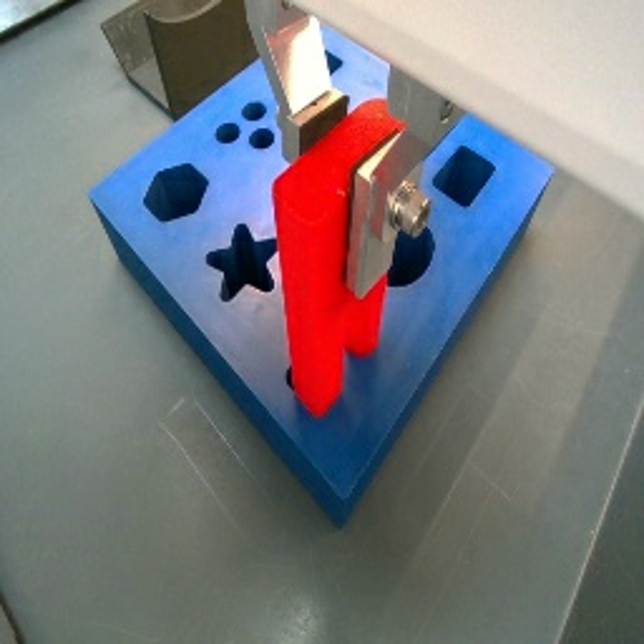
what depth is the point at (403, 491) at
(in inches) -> About 9.0 in
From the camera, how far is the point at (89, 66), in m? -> About 0.414 m
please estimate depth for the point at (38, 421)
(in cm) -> About 24.9 cm
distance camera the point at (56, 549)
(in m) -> About 0.217 m
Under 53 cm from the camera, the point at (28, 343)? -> Yes
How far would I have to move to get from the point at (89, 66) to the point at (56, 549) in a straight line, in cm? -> About 37.1 cm
